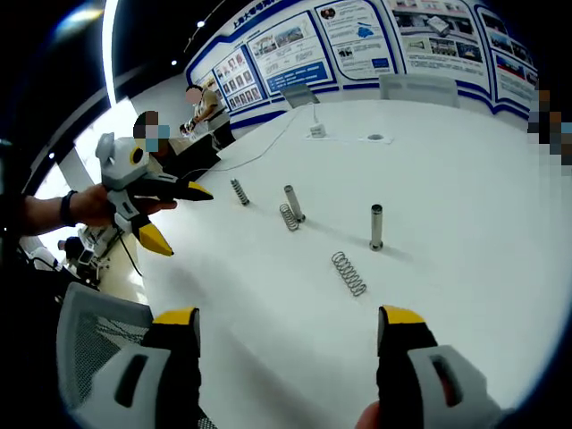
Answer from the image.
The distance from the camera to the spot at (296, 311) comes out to 17.6 cm.
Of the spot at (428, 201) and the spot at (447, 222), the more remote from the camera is the spot at (428, 201).
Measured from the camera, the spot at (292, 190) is 24.0 cm away.
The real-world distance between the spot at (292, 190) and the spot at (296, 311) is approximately 14.6 cm.
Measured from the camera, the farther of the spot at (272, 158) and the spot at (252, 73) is the spot at (252, 73).
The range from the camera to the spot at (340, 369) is 12.0 cm.
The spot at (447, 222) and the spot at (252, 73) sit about 321.5 cm from each other.
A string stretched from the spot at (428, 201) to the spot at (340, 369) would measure 24.0 cm.
